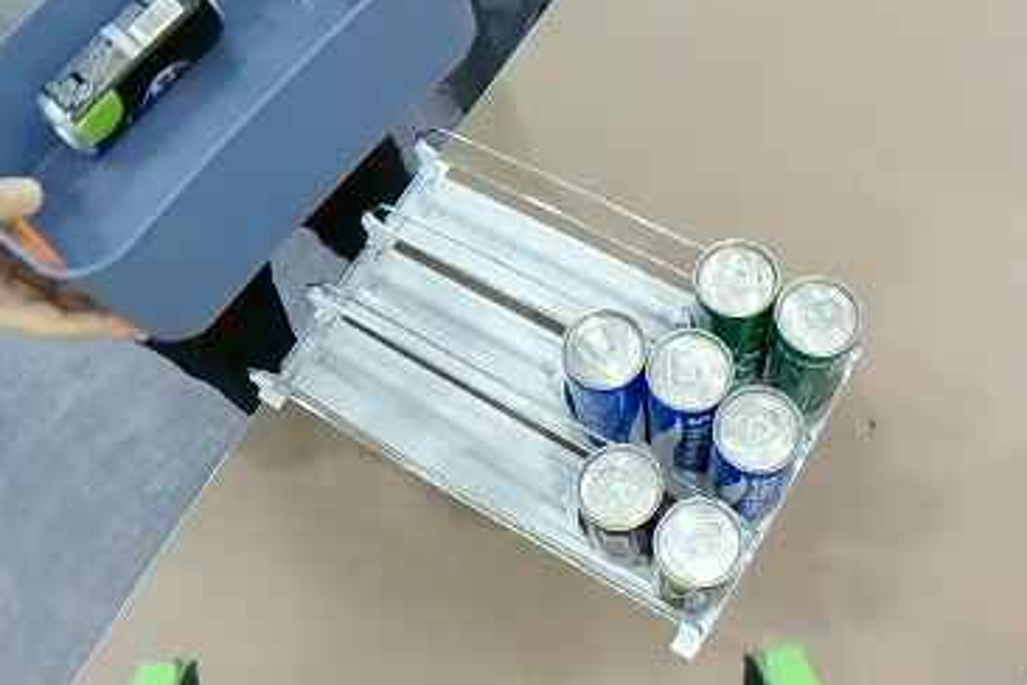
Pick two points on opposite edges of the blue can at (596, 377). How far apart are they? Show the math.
Physical span: about 4.6 cm
Edges: (565, 377), (643, 377)
Apparent span = 643 - 565 = 78 px
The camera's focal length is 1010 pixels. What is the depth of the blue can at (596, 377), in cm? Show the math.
Distance from the camera = focal length * physical span / apparent span = 1010 * 4.6 / 78 = 59.6 cm
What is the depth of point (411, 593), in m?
0.698
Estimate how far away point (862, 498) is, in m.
0.666
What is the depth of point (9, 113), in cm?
56.4
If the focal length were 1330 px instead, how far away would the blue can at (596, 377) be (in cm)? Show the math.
Distance from the camera = focal length * physical span / apparent span = 1330 * 4.6 / 78 = 78.4 cm
